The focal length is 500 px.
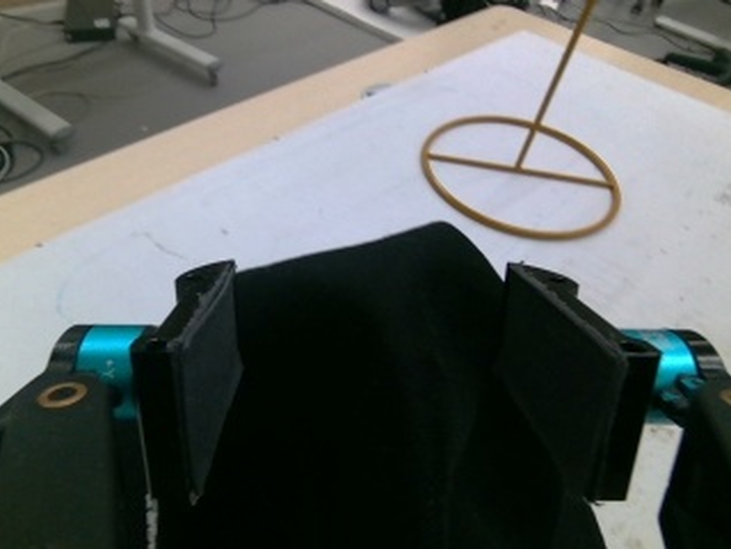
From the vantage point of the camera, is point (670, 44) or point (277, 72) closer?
point (277, 72)

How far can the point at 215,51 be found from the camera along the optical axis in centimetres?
183.1

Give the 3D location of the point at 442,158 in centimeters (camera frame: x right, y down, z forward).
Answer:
(6.2, -9.6, 41.9)

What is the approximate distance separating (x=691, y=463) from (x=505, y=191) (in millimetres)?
355

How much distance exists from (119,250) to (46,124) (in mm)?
1295

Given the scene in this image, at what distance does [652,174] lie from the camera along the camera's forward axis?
44.3cm

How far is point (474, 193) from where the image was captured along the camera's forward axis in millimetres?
395

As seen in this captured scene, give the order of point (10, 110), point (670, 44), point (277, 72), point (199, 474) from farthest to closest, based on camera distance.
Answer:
point (670, 44), point (277, 72), point (10, 110), point (199, 474)

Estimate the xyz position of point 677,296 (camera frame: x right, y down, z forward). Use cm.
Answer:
(20.6, 1.4, 34.7)

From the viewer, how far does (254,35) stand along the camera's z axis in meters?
1.95

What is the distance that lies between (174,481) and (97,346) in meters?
0.02

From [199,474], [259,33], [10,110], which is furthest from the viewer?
[259,33]

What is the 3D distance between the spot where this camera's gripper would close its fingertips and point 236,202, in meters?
0.27

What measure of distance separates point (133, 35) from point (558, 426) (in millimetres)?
2131

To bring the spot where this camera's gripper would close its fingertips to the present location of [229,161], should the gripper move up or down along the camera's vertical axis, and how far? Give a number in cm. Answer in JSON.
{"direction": "up", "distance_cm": 9.8}

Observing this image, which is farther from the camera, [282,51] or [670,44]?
[670,44]

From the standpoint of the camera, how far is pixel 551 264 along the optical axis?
0.35m

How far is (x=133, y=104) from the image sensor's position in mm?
1537

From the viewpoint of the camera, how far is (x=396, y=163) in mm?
409

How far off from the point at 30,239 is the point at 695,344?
0.37m

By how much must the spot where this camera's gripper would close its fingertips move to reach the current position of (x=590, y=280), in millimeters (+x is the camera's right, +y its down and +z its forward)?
(151, -4, 233)

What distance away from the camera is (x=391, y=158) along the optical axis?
0.41 m

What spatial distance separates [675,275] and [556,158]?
0.452 ft

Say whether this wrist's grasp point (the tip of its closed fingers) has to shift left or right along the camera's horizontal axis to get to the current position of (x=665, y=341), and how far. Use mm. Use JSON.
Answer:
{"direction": "right", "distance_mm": 48}

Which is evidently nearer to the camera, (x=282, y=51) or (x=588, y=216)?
(x=588, y=216)

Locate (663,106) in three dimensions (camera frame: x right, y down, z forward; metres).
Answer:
(0.303, -0.172, 0.532)

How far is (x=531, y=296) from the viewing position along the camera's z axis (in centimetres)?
9.7
